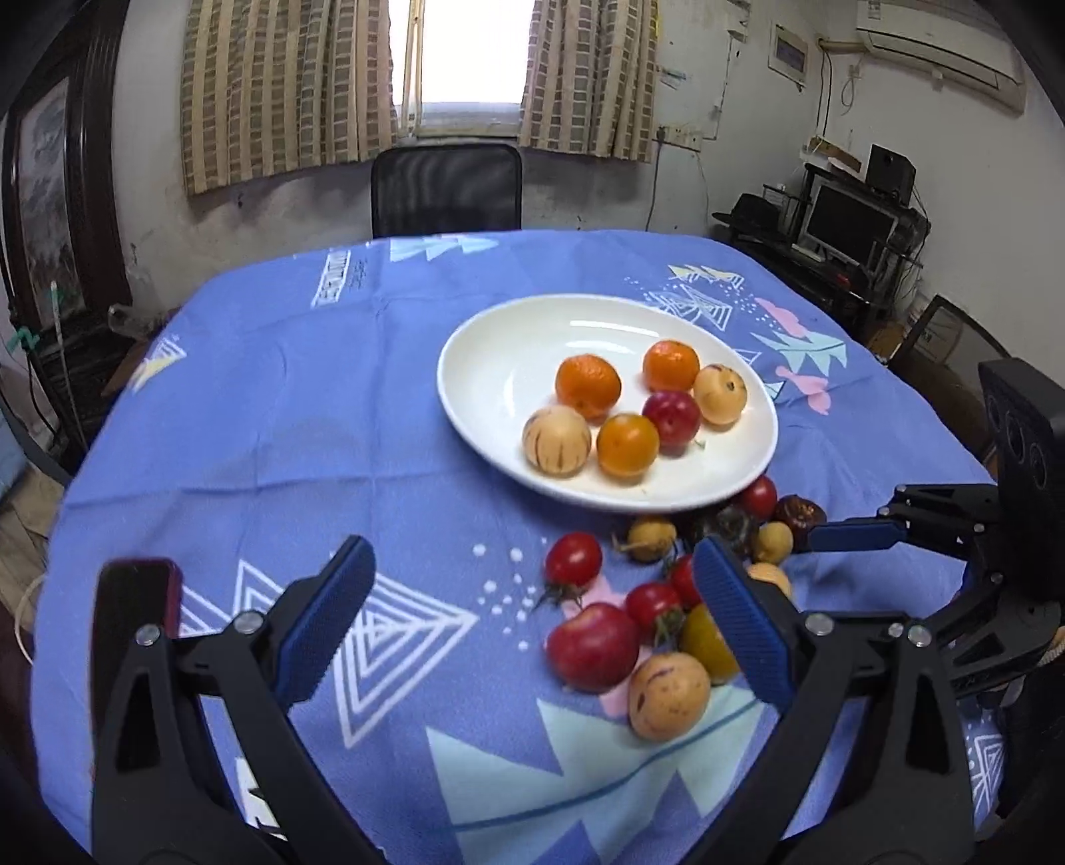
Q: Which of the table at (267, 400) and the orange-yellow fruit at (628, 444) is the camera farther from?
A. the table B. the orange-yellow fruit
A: A.
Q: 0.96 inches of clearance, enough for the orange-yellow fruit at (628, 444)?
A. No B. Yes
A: A.
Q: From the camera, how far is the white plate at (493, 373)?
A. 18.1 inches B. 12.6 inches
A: B.
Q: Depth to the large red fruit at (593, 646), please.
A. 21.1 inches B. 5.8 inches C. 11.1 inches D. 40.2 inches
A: B.
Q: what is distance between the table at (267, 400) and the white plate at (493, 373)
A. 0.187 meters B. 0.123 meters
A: A.
